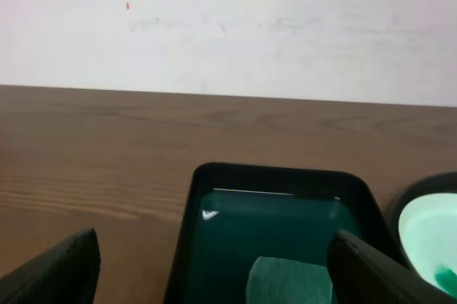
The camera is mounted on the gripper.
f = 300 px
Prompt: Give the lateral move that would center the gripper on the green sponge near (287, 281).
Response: 0.056 m right.

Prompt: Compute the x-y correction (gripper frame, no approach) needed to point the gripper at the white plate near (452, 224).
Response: 0.250 m right / 0.145 m down.

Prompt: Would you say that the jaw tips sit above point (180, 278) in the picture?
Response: Yes.

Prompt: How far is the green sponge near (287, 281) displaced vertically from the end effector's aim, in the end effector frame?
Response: 0.124 m down.

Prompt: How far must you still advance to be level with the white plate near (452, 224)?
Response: 0.169 m.

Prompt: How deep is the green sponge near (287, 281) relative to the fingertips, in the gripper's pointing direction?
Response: 0.084 m.

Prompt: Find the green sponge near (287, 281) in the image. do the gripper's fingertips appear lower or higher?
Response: Higher.

